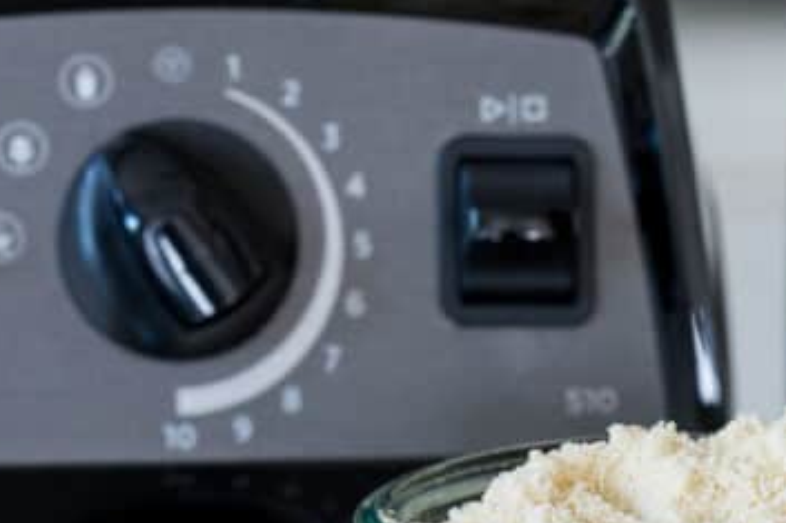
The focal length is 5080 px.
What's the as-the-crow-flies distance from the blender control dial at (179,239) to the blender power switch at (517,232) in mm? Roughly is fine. Approx. 65 millimetres
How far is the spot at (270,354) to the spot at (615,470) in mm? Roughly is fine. Approx. 99 millimetres
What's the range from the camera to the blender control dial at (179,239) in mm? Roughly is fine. Approx. 916 millimetres
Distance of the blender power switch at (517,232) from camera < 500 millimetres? No
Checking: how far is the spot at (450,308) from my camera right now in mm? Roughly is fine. Approx. 942 millimetres
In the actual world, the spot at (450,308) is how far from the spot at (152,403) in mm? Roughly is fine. Approx. 58 millimetres
